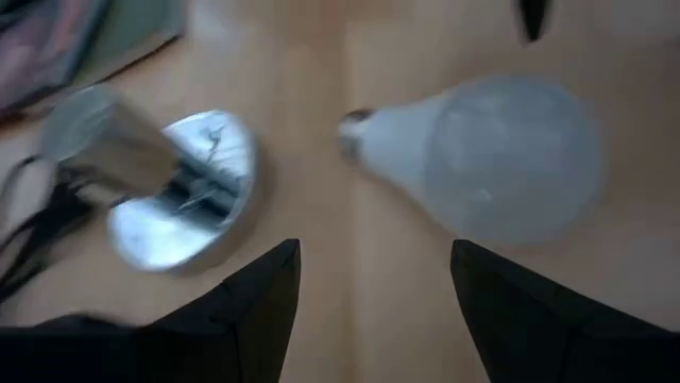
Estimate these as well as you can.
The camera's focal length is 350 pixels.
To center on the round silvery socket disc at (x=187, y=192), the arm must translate left.
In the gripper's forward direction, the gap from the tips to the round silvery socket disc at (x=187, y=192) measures 7.4 centimeters.
